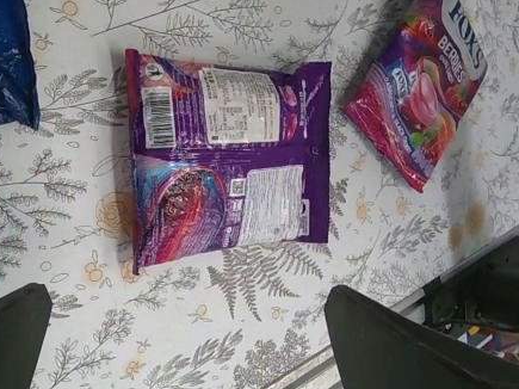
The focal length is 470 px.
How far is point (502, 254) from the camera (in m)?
0.55
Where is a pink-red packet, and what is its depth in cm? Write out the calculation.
Pixel: (420, 84)
Edges: (383, 154), (460, 2)
Size in the image = sqrt((460 - 383)^2 + (154 - 2)^2) = 170 px
Physical size: about 14.5 cm
Distance = focal length * physical size / size in the image = 470 * 14.5 / 170 = 40.1 cm
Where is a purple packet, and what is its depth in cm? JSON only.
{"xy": [224, 168], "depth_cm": 29.8}
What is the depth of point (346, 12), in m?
0.37
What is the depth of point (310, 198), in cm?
36.0
